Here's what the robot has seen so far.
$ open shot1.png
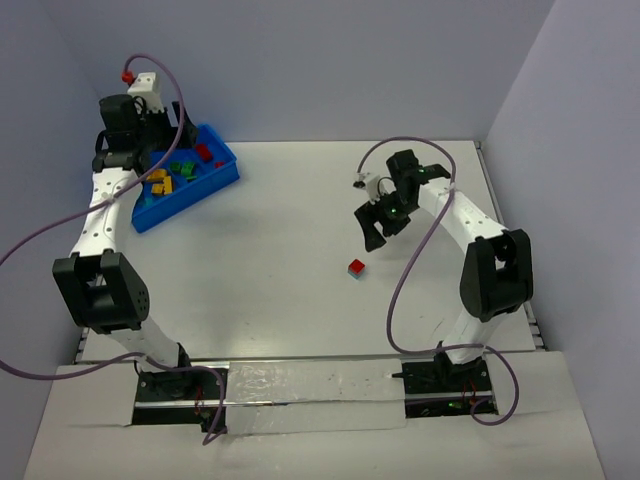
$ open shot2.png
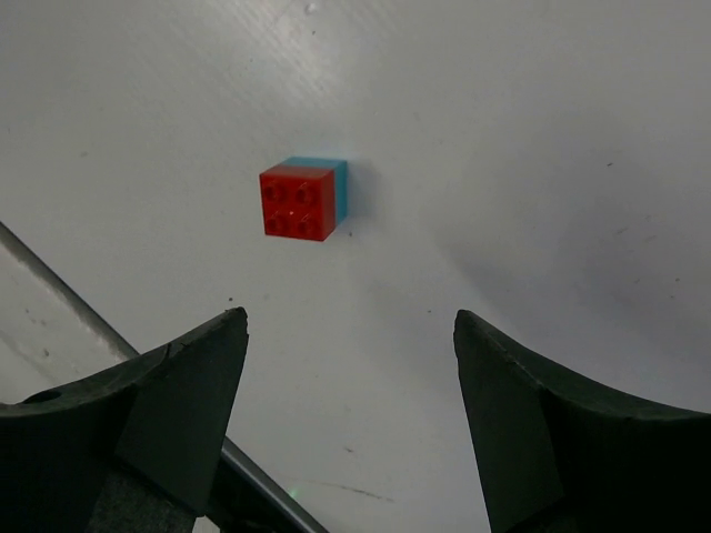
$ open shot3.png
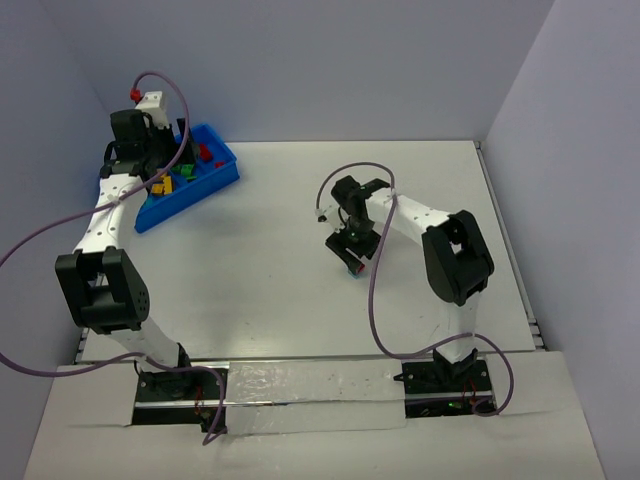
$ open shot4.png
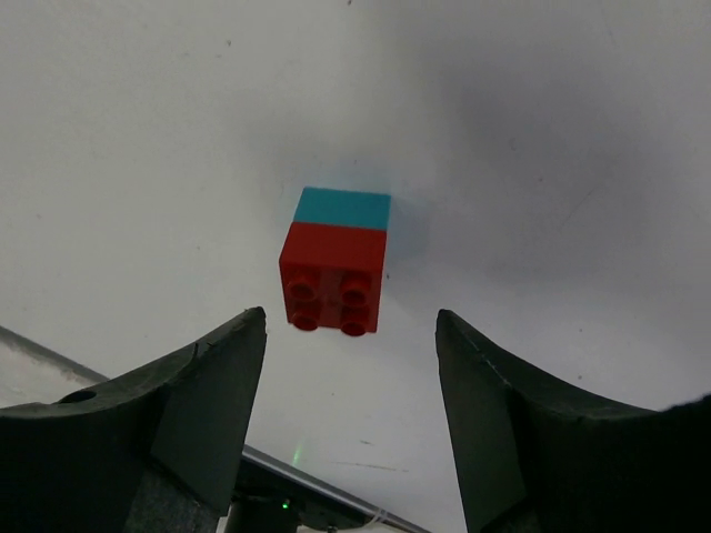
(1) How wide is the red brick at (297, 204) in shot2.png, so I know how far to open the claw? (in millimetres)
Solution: 35 mm.
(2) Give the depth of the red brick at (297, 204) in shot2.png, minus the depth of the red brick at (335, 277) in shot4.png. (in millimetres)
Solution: 69 mm.
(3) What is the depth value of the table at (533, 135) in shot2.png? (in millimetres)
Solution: 198 mm.
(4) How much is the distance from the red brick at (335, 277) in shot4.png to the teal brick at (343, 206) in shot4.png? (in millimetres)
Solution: 28 mm.
